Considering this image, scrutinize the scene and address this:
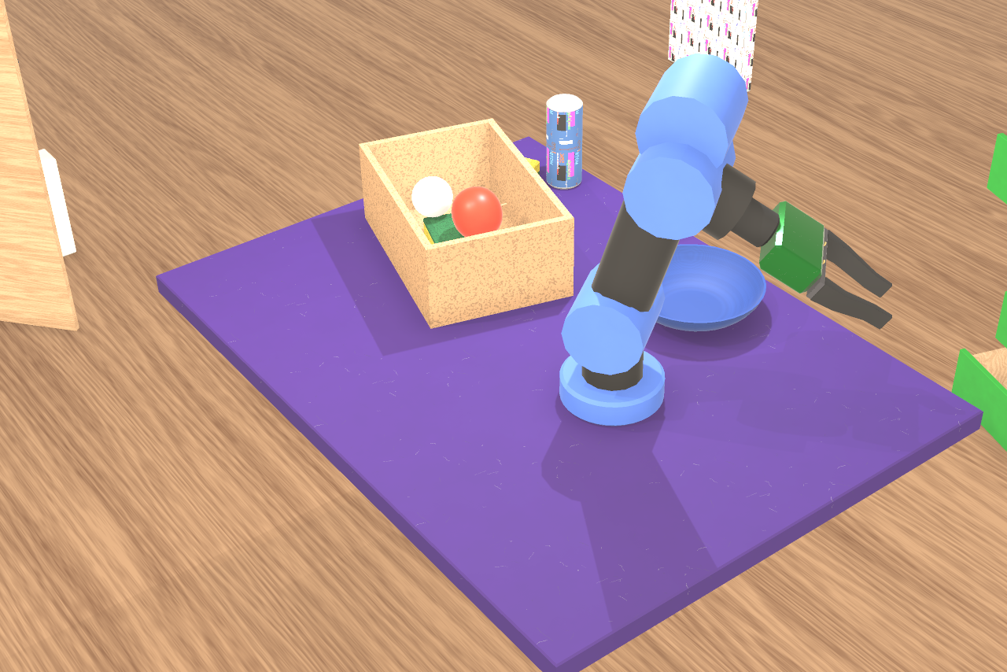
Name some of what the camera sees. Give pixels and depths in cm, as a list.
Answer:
- bowl [709,289]: 194.3 cm
- ball [432,197]: 200.0 cm

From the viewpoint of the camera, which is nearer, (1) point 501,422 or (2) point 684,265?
(1) point 501,422

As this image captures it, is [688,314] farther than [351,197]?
No

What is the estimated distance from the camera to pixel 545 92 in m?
4.365

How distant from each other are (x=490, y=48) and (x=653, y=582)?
3.327 metres

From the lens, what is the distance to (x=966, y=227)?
12.143ft

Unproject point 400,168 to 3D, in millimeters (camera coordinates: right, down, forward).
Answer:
(-147, -238, 2083)

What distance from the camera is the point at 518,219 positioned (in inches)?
81.26

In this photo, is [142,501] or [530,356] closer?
[530,356]

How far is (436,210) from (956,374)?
60.78 inches

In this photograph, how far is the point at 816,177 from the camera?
12.870ft

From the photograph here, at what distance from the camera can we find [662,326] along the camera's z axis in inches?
74.19

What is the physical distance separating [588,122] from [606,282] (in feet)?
8.616

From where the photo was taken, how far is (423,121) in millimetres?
4228

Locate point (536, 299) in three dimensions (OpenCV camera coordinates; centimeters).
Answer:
(4.4, -4.8, 192.6)

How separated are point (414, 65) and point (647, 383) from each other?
9.761ft

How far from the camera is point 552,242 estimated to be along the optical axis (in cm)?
188.4

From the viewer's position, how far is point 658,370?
5.743 ft
